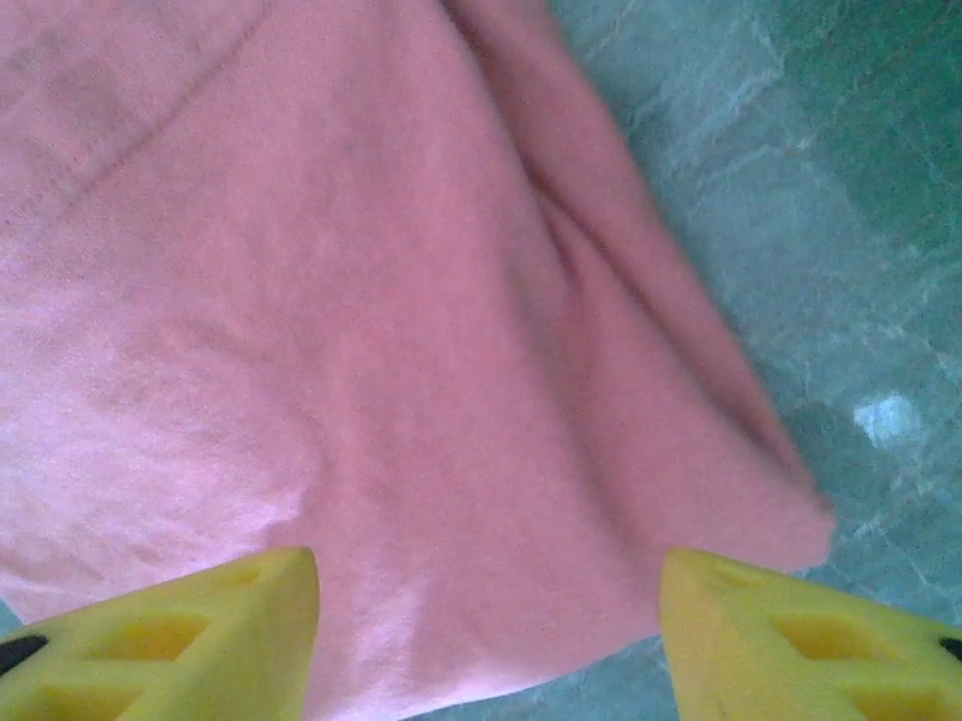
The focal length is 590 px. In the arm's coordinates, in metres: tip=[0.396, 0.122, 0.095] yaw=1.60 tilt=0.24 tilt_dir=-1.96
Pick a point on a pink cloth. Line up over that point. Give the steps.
Pink cloth: at (352, 296)
Spot straight below the gripper: (550, 384)
Gap right in the image ≈ -0.058 m
Gap up in the image ≈ 0.022 m
Image right, in the arm's axes = (cos(yaw), sin(yaw)) = (cos(1.60), sin(1.60)) = (-0.029, 1.000)
Image up, in the arm's axes = (-sin(yaw), cos(yaw)) = (-1.000, -0.029)
Move = gap right × image right + gap up × image up = -0.058 × (-0.029, 1.000) + 0.022 × (-1.000, -0.029) = (-0.020, -0.059) m
Goal = tip + move = (0.396, 0.122) + (-0.020, -0.059) = (0.376, 0.063) m
Length of the move = √((-0.020)² + (-0.059)²) = 0.062 m
Lined up already (within 0.02 m)? 0.062 ≥ 0.02, so no
